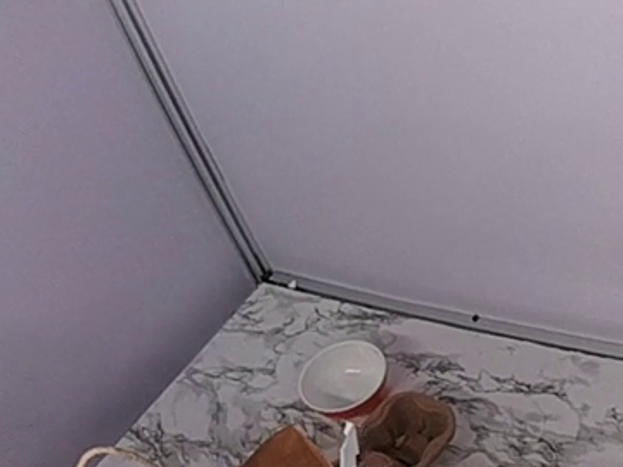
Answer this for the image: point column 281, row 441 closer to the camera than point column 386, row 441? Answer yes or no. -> yes
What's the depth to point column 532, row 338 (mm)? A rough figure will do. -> About 744 millimetres from the camera.
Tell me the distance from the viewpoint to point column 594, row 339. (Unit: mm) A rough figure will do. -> Point column 594, row 339 sits about 695 millimetres away.
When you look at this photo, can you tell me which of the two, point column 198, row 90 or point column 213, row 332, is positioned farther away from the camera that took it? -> Point column 213, row 332 is deeper.
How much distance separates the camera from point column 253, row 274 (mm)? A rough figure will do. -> Roughly 1118 millimetres from the viewpoint.
